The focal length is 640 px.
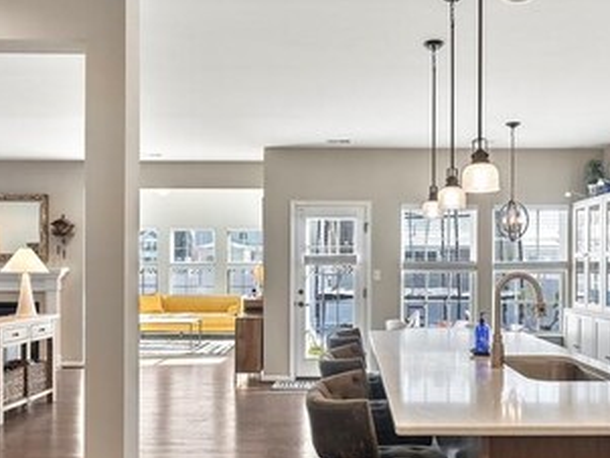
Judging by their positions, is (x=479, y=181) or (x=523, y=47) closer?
(x=479, y=181)

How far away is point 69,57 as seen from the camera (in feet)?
14.4

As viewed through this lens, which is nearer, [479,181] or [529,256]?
[479,181]

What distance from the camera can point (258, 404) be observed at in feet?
19.4

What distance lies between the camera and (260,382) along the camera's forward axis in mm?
6965

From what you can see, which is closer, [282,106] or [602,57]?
[602,57]

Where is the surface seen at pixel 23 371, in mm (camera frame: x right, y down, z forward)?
(-2449, 1271, 5785)

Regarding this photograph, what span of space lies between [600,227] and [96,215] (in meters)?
4.83

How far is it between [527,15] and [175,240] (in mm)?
8932

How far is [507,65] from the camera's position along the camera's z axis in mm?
4122

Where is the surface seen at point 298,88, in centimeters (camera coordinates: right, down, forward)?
(-3, -103, 481)

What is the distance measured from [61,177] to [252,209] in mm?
3603

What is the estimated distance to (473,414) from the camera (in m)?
1.83

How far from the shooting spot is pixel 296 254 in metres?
7.16

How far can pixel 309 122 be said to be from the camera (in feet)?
19.5

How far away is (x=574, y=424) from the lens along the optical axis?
1725 mm

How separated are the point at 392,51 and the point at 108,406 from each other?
102 inches

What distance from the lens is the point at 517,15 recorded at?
10.8 feet

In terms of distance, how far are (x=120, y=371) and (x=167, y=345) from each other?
771cm

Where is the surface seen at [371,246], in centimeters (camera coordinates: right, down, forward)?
(77, 20, 710)

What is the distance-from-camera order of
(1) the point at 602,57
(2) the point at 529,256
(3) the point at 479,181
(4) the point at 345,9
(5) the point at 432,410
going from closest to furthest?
1. (5) the point at 432,410
2. (3) the point at 479,181
3. (4) the point at 345,9
4. (1) the point at 602,57
5. (2) the point at 529,256

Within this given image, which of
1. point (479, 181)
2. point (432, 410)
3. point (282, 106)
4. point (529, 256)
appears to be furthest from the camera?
point (529, 256)

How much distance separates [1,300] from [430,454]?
746cm
